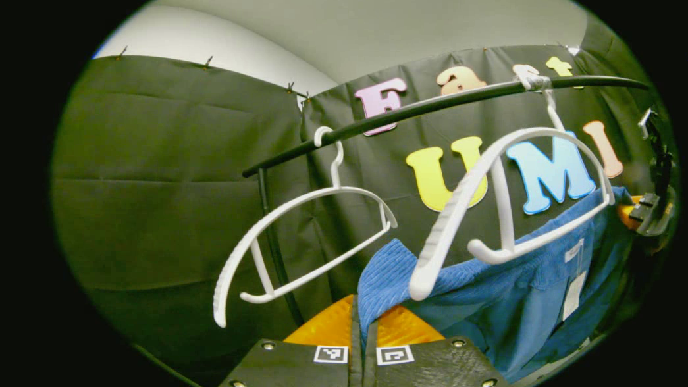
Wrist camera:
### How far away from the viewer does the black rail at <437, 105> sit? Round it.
~21 cm

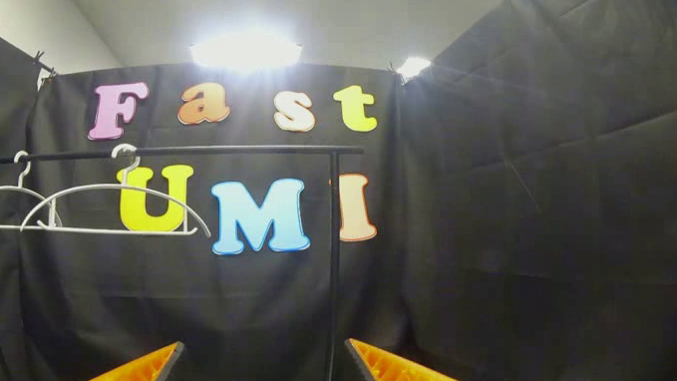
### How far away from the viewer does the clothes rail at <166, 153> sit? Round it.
~53 cm

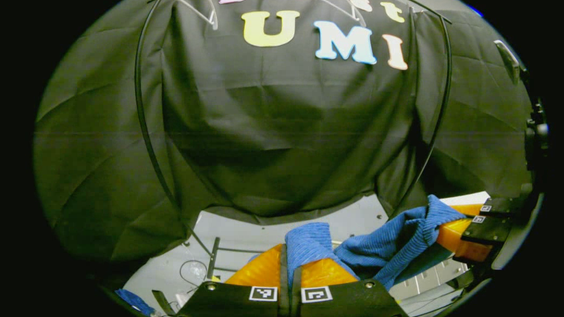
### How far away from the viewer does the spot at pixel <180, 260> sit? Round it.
~81 cm

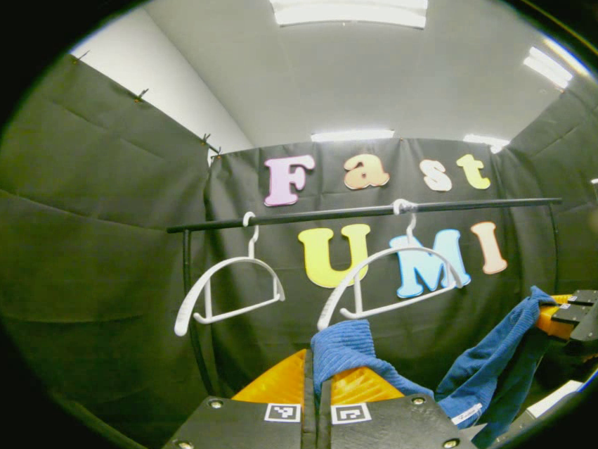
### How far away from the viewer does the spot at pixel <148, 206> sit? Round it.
~83 cm

